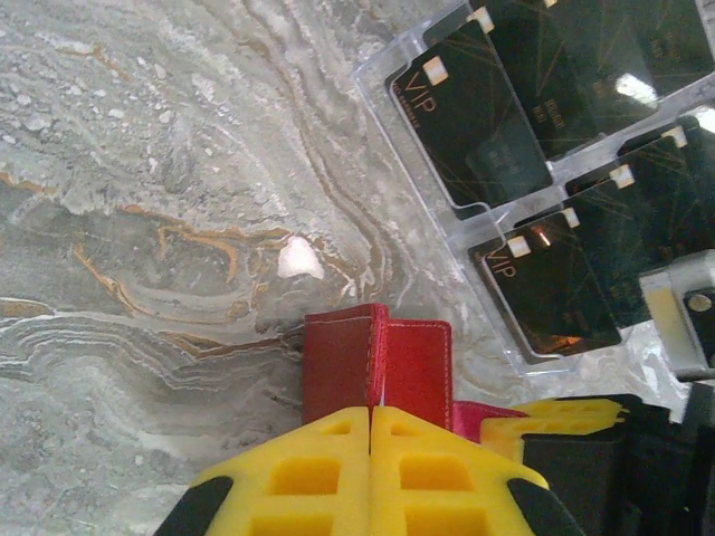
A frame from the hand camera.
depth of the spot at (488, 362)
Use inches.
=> 9.8 in
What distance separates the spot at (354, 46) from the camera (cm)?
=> 21.9 cm
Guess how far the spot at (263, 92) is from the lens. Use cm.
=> 18.2 cm
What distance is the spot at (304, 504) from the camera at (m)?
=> 0.058 m
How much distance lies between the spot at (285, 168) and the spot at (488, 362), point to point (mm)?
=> 155 mm
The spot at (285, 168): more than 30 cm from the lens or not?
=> no
